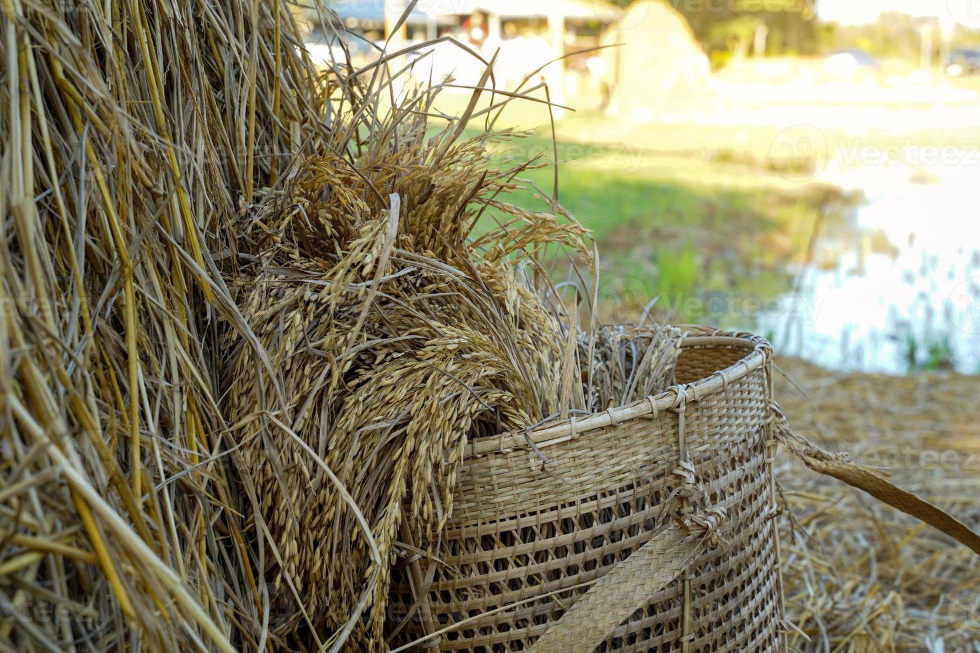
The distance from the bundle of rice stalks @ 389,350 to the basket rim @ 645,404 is 0.23m.
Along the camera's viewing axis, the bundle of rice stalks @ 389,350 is 1.21m out.
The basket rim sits 1.22m from the camera.
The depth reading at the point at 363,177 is 1.22m.
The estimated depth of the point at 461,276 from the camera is 1.23m.
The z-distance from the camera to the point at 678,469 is 1.23m.
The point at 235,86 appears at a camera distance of 1.25m.
